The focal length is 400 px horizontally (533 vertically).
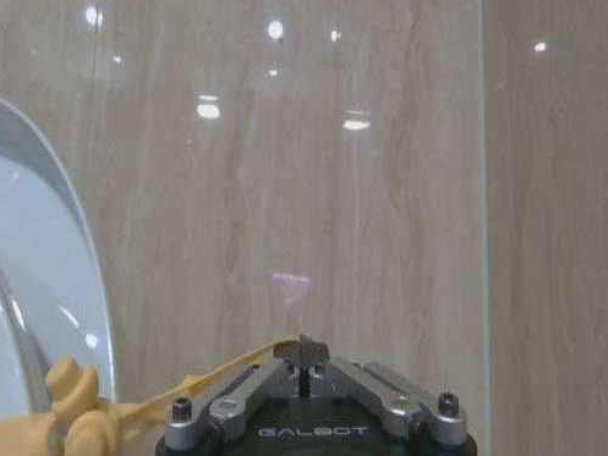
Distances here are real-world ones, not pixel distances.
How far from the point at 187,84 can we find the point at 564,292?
0.467 meters

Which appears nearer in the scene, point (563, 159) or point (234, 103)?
point (563, 159)

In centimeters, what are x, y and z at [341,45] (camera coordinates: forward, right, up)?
(52.4, 4.9, 18.0)

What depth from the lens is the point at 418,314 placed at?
0.467 m

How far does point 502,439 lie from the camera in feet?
1.464

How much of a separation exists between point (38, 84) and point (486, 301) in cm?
58.8

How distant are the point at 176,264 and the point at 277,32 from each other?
26.1 cm

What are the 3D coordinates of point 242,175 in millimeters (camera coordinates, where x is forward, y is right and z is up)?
(485, -76, 49)

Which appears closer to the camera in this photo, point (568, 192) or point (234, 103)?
point (568, 192)

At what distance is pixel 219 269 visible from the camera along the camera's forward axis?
464mm

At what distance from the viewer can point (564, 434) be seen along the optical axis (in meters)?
0.411

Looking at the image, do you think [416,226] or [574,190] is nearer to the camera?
[574,190]

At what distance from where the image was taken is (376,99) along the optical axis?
51.3 centimetres

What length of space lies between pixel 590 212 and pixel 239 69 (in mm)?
405

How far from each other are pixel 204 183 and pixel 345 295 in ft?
0.649

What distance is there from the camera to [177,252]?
465 millimetres

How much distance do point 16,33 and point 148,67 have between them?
0.175m

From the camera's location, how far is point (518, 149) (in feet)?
1.643

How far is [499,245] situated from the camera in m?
0.486

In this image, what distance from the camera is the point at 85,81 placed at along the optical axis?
49.0 centimetres

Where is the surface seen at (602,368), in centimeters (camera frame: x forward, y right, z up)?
(36.8, 27.3, -9.7)
